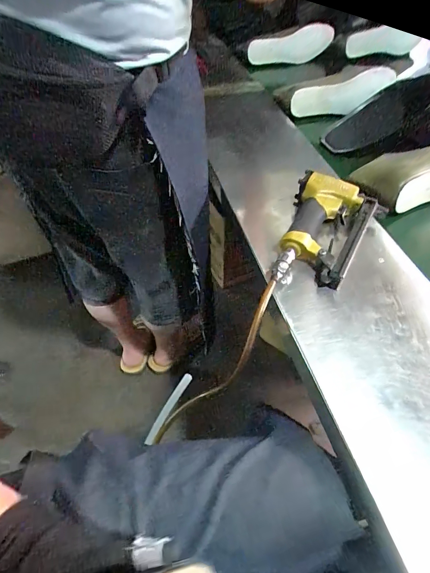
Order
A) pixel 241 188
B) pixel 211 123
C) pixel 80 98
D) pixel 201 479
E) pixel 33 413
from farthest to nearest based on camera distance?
pixel 33 413, pixel 241 188, pixel 211 123, pixel 80 98, pixel 201 479

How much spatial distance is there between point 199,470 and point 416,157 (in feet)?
2.136

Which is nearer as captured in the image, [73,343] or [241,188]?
[241,188]

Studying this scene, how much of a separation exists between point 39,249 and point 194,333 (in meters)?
0.644

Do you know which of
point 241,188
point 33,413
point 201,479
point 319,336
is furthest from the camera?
point 33,413

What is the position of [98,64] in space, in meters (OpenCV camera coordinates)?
(-0.144, -0.274, 0.438)

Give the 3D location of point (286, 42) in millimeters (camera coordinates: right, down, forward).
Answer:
(217, -739, 1073)

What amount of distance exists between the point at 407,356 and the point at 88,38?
20.77 inches

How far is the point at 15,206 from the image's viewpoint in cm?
108.9

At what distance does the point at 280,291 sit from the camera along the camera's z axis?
1.675ft

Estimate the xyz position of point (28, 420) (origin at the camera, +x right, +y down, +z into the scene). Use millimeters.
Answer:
(-601, 435, 1147)

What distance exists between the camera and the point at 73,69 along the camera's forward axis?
453 mm

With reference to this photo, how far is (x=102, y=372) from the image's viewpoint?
1175 millimetres

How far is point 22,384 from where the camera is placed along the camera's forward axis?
3.817ft

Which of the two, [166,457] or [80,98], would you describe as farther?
[80,98]

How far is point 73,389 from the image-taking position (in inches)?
46.40

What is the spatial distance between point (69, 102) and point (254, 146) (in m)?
0.533

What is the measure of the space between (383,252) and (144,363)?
2.776 ft

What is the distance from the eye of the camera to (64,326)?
118.2 cm

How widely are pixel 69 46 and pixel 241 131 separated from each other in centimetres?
58.5

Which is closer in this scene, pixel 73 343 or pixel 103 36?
pixel 103 36

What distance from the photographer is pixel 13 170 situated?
944mm

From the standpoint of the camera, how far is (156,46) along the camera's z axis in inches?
16.81
